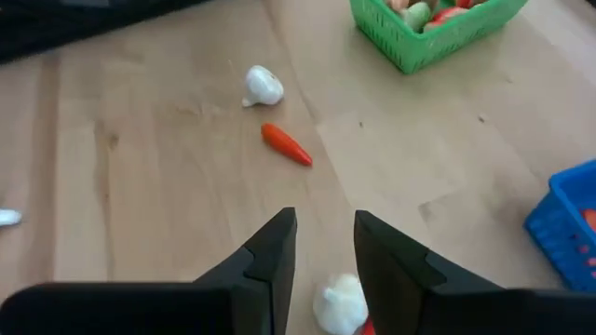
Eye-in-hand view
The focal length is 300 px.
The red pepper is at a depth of 9.9 in.
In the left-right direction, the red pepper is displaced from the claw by 0.8 in to the left.
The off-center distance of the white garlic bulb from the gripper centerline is 1.6 in to the left.
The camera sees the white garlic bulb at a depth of 10.2 in.
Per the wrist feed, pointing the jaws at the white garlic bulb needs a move up.
